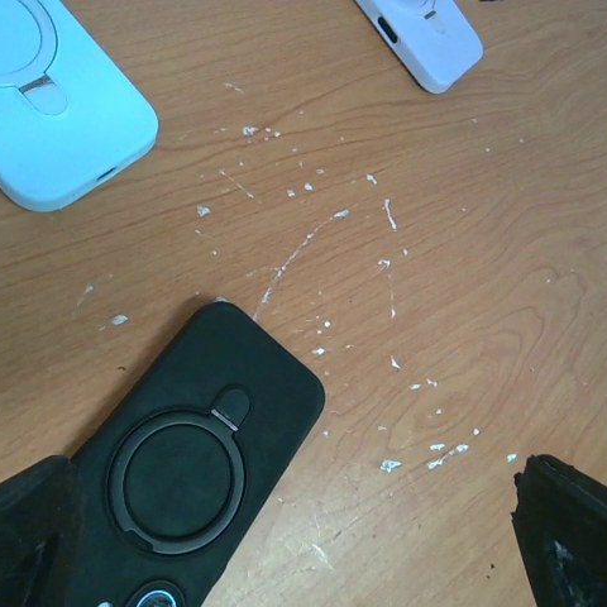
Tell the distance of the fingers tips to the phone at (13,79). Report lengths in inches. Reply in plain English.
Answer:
Distance from the fingertips to the phone at (13,79): 8.1in.
